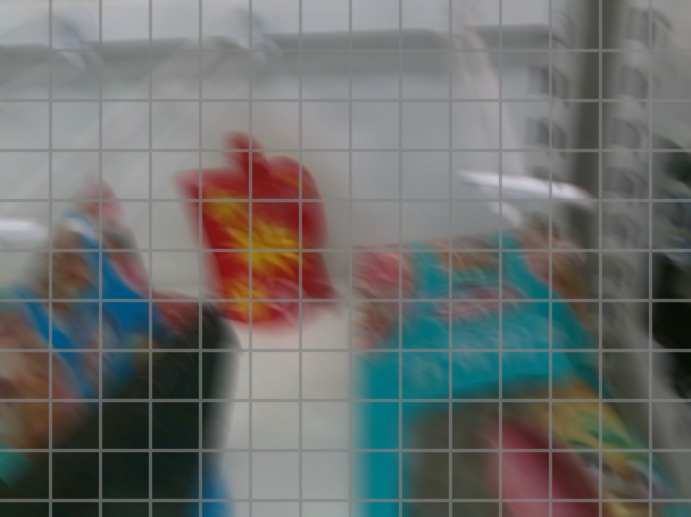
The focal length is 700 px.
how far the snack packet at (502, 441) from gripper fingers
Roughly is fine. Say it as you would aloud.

thirty-seven centimetres

